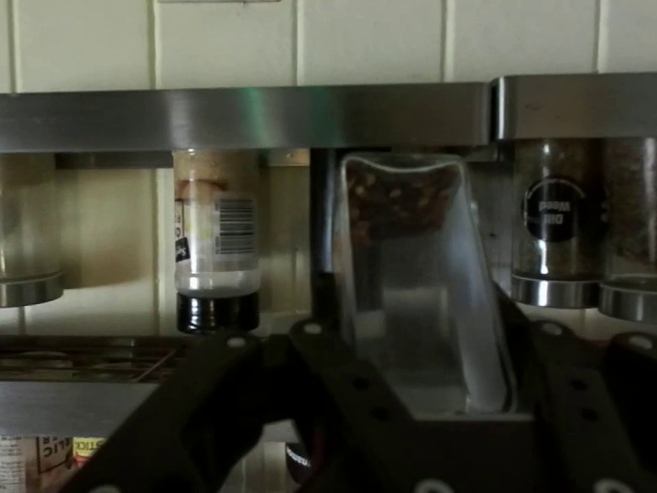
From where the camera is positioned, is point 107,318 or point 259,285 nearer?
point 259,285

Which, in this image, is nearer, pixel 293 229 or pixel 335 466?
pixel 335 466

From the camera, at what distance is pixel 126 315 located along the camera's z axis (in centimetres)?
29.6

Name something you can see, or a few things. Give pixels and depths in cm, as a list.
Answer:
- black-lidded jar [216, 254]: 23.6 cm
- metal rail [302, 116]: 20.5 cm
- bottle [421, 287]: 15.3 cm
- dill weed jar [558, 206]: 24.6 cm

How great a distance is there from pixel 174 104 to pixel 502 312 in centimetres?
15.0

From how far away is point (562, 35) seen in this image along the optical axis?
28.4 cm

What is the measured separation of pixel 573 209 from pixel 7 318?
0.317m

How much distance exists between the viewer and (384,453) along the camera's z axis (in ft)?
0.250

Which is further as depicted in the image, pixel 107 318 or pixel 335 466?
pixel 107 318

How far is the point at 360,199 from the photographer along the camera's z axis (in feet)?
0.517

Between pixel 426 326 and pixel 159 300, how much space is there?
195 millimetres

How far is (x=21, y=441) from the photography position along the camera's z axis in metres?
0.242

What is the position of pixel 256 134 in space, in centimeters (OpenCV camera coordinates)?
(-3.0, -4.6, 20.6)

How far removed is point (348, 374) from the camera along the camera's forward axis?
0.325 ft

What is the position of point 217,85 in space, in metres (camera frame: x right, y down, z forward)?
(-0.064, -0.092, 0.285)

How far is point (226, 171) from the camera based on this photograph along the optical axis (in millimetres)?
236

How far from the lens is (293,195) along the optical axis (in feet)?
0.967

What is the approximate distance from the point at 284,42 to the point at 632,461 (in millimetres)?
265
